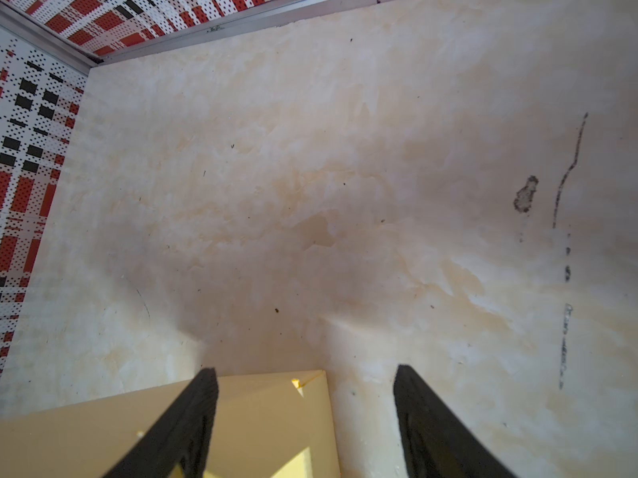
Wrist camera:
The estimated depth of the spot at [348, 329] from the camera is 20.7 cm.
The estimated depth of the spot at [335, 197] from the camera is 22.8 cm.
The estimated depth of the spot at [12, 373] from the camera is 46.5 cm.
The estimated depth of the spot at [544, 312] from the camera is 16.0 cm.
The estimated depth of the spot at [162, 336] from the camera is 29.9 cm.
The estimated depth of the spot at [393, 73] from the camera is 22.1 cm.
